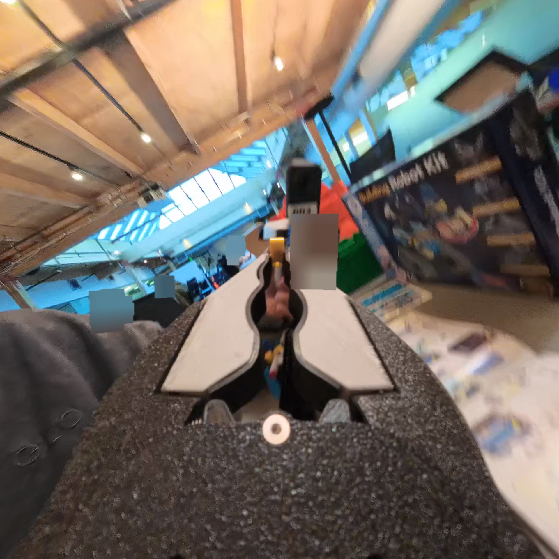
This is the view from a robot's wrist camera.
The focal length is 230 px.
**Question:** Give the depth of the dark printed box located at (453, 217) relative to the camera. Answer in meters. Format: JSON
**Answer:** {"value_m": 0.32}

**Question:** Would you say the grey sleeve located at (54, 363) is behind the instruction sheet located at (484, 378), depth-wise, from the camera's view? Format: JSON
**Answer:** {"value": true}

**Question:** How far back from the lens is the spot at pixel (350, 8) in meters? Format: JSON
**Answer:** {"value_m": 3.86}

